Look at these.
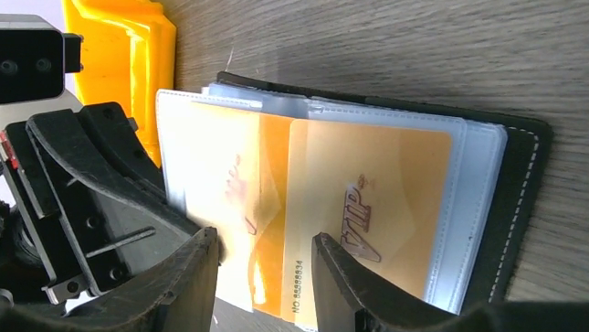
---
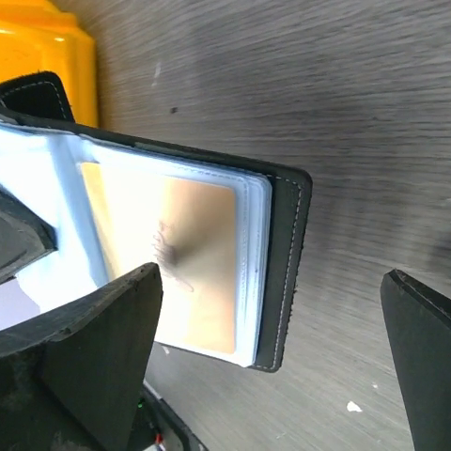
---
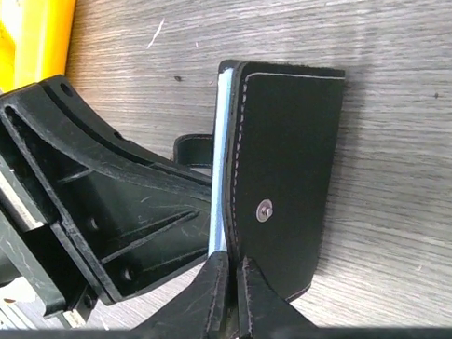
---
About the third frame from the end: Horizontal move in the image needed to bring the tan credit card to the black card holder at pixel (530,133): right.
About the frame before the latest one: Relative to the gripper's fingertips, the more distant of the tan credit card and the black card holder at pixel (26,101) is the black card holder.
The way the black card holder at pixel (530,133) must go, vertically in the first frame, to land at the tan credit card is down.
